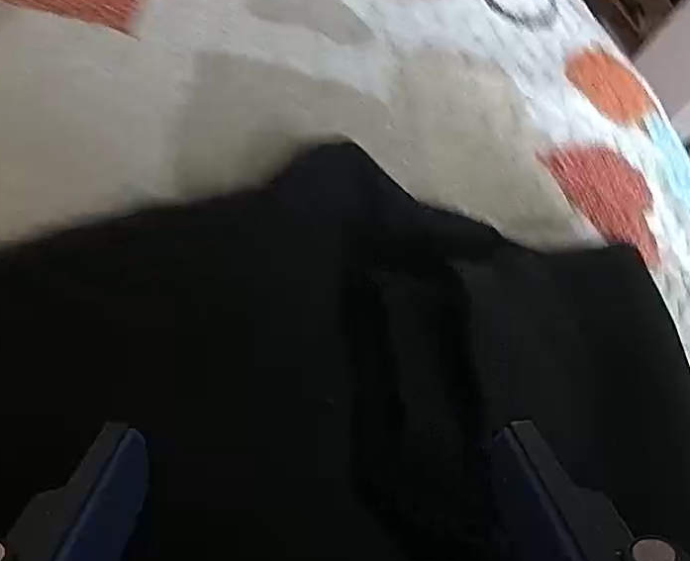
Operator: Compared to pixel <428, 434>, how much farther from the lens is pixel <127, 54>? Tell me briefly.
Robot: That's about 54mm.
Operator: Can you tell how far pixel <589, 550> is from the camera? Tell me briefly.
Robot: 76mm.
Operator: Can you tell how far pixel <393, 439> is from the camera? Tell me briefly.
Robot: Approximately 169mm.
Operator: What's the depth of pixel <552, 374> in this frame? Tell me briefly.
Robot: The depth is 197mm.
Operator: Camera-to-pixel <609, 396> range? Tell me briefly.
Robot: Maybe 201mm.
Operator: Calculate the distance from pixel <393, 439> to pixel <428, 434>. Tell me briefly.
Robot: It's about 11mm.
